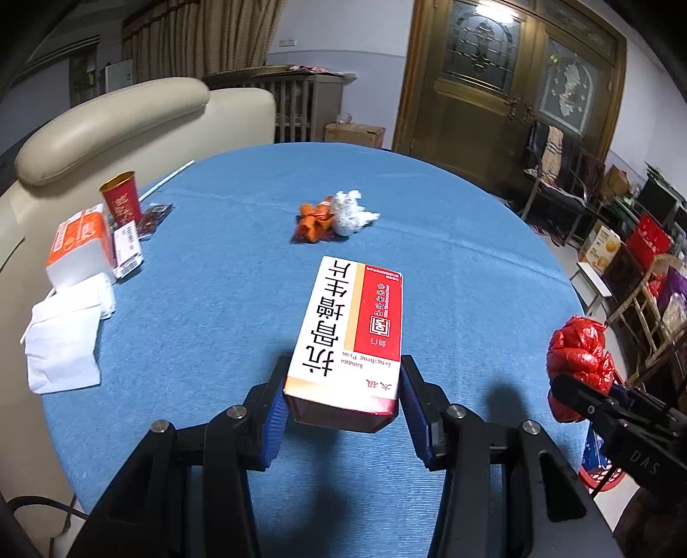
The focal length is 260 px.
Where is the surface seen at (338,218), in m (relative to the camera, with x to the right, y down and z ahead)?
(-0.005, -0.090, 0.305)

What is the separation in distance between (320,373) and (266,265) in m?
0.206

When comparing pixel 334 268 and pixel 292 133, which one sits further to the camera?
pixel 292 133

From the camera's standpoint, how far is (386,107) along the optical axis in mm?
2043

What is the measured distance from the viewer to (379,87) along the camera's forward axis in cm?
191.2

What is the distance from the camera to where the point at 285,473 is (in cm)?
14.2

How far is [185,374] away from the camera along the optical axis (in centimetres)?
18.2

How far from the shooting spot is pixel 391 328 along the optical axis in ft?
0.390

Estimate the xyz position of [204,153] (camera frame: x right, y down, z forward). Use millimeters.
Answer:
(-376, -382, 571)

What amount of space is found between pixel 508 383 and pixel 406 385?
0.552 feet

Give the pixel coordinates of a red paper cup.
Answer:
[121,201]

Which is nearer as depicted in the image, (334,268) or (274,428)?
(274,428)

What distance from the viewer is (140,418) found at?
0.479 ft

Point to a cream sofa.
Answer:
(112, 120)

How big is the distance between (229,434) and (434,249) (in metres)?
0.324

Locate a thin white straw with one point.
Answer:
(168, 182)

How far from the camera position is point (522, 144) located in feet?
6.000

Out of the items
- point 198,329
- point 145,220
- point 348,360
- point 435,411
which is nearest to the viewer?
point 435,411

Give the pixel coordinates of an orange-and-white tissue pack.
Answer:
(80, 244)

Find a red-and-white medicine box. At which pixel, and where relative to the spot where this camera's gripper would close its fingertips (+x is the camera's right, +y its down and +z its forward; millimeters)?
[352,331], offset (5, -18, -16)

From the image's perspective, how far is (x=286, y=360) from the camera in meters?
0.108

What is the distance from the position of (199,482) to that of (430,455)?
160mm
